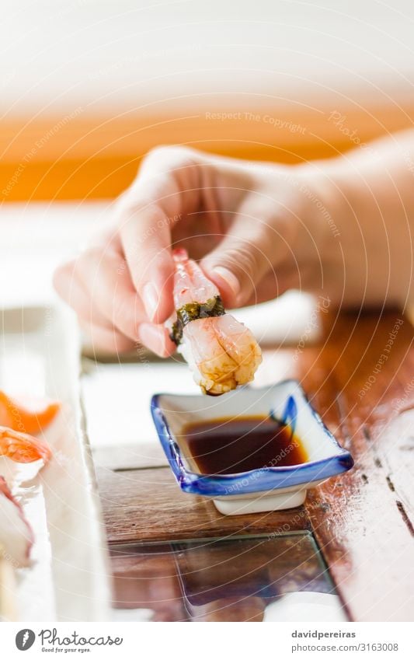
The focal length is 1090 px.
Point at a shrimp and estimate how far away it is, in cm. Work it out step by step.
Location: (210, 332)
Endpoints: (174, 251), (234, 388)
Apparent size = √((234 - 174)² + (388 - 251)²) = 150 px
True size ≈ 6.5 cm
Distance from the camera = focal length · true size / apparent size = 1090 · 6.5 / 150 = 47.2 cm
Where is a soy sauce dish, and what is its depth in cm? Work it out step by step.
Location: (248, 447)
Endpoints: (158, 433), (352, 461)
Apparent size = √((352 - 158)² + (461 - 433)²) = 196 px
True size ≈ 8.6 cm
Distance from the camera = focal length · true size / apparent size = 1090 · 8.6 / 196 = 47.8 cm
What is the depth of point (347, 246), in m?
0.597
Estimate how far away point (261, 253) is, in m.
0.533
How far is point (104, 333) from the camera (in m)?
0.575
